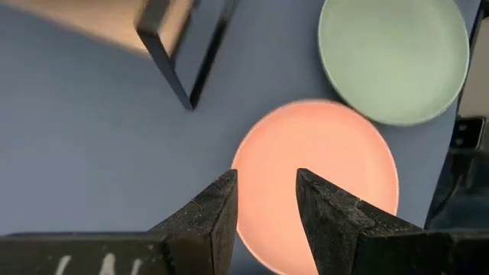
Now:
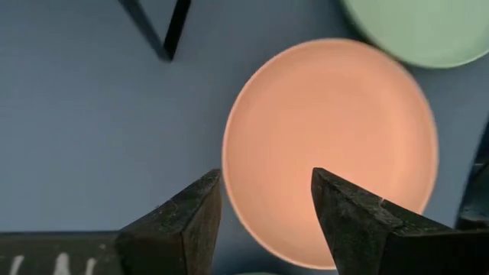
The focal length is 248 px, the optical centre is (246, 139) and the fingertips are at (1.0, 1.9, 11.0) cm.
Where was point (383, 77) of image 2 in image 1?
[355, 130]
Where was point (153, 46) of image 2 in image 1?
[179, 98]
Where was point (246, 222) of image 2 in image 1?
[247, 243]
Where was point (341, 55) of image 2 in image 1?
[323, 113]
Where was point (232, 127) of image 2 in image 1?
[239, 161]
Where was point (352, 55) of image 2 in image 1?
[333, 112]
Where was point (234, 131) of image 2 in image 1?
[240, 164]
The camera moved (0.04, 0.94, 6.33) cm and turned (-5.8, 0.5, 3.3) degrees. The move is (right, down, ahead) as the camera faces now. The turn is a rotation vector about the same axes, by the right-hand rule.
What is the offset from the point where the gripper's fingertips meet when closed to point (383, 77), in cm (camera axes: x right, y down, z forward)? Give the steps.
Match in image 1: (355, 130)
Lens distortion: small
Corrected for the turn = (355, 130) rotated by (5.8, -0.5, -3.3) degrees = (352, 99)
Parallax in x = 352 − 383 = -31 px
Pixels from centre = 352 − 246 = 106 px
Depth = (focal length × move right − pixels from centre × move ahead) ÷ parallax = (248 × 0.04 − 106 × 6.33) ÷ (-31) = (9.92 − 670.98) ÷ (-31) = -661.06 ÷ (-31) = 21.3 cm
Right of the camera = (x − centre x) × depth ÷ focal length = (383 − 246) × 21.3 ÷ 248 = 11.8 cm
Down from the camera = (y − centre y) × depth ÷ focal length = (77 − 139) × 21.3 ÷ 248 = -5.3 cm
From the fingertips = (right, down, depth) − fingertips = (11.8, -5.3, 21.3) − (1.0, 1.9, 11.0) = (10.8, -7.2, 10.3) cm
Would the fingertips close on that exact spot? no
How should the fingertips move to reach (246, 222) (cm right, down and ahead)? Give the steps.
Match in image 1: (247, 243)
Lens distortion: small
Corrected for the turn = (247, 243) rotated by (5.8, -0.5, -3.3) degrees = (250, 214)
Parallax in y = 214 − 222 = -8 px, too small to triangulate
Estimated depth ≈ 19.1 cm
Right of the camera = (x − centre x) × depth ÷ focal length = (246 − 246) × 19.1 ÷ 248 = 0.0 cm
Down from the camera = (y − centre y) × depth ÷ focal length = (222 − 139) × 19.1 ÷ 248 = 6.4 cm
From the fingertips = (right, down, depth) − fingertips = (0.0, 6.4, 19.1) − (1.0, 1.9, 11.0) = (-1.0, 4.5, 8.1) cm
Would the fingertips close on that exact spot? no
